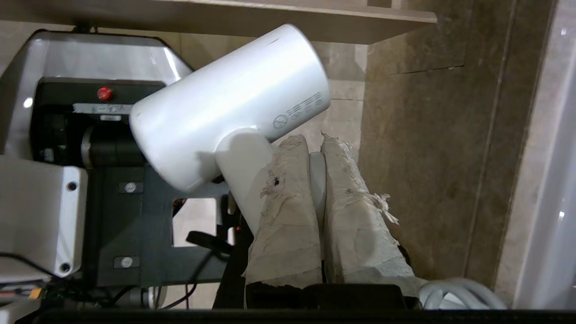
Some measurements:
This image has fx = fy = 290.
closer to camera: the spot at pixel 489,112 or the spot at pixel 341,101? spot at pixel 489,112
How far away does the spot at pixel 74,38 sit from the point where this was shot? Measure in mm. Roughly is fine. 580
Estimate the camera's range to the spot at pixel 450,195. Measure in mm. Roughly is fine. 543
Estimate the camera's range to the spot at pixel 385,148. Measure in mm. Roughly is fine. 793
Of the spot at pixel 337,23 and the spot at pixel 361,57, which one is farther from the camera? spot at pixel 361,57
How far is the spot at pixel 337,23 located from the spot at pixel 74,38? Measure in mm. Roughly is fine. 528
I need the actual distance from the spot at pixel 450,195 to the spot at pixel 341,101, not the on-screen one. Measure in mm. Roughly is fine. 486
